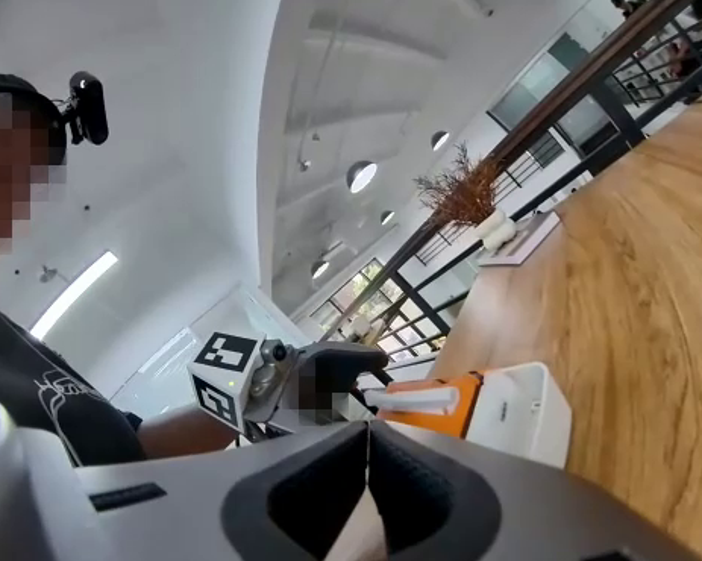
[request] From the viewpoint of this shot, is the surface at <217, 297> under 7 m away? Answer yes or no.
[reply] yes
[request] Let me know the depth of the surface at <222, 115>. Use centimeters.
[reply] That's 151.9 cm.
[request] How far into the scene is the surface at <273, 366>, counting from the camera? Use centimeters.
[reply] Looks like 23.1 cm.
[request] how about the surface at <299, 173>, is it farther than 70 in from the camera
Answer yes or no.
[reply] yes
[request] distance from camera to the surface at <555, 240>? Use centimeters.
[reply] That's 36.6 cm.
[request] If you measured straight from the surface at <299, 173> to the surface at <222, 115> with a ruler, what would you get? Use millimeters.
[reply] Estimated: 2084 mm.
